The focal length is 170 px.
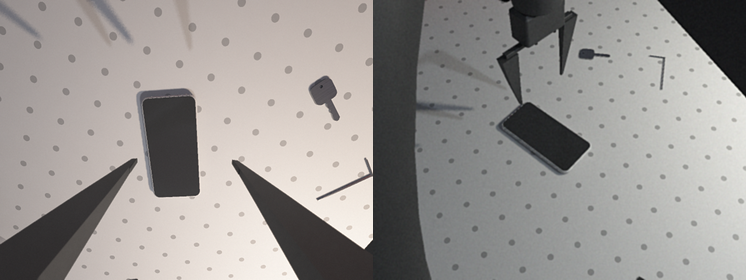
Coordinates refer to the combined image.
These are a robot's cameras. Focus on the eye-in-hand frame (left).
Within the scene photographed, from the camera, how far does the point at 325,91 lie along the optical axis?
0.712 feet

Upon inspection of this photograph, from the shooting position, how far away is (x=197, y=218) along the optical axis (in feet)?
0.92

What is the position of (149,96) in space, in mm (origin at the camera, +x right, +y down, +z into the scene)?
(-48, -56, 220)

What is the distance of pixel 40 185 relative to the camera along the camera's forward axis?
0.27 meters

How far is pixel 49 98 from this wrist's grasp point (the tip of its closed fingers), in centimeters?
21.7

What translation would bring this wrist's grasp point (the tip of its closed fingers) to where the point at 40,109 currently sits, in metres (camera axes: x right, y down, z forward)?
(-0.203, -0.061, 0.087)

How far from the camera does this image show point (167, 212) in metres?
0.28

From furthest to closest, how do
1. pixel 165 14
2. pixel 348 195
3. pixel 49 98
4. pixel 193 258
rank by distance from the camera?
pixel 193 258 → pixel 348 195 → pixel 49 98 → pixel 165 14

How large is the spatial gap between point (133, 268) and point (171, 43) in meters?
0.39

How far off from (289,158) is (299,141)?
27 mm

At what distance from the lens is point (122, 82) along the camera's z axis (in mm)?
222

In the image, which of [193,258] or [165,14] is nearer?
[165,14]

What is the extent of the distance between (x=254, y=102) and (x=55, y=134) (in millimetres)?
287

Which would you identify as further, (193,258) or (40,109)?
(193,258)

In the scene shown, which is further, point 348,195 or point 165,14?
point 348,195

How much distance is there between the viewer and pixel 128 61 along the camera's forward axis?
215 mm

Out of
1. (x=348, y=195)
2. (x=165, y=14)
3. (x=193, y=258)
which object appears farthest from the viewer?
(x=193, y=258)

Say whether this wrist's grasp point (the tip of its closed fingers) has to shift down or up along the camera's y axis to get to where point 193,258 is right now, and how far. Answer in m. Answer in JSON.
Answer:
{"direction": "down", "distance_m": 0.198}

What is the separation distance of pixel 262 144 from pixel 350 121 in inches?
4.76

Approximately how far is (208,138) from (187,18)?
0.496 feet

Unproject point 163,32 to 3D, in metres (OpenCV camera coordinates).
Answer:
(-0.028, -0.131, 0.205)

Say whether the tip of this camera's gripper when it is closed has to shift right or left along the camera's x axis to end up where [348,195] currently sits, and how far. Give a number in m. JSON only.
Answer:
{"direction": "right", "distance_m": 0.255}

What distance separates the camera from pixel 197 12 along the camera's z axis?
19.8 cm

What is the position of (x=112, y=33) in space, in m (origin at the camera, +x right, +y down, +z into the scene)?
(-0.092, -0.131, 0.207)

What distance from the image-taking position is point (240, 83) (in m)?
0.22

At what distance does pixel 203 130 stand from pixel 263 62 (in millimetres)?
114

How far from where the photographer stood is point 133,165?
0.14 m
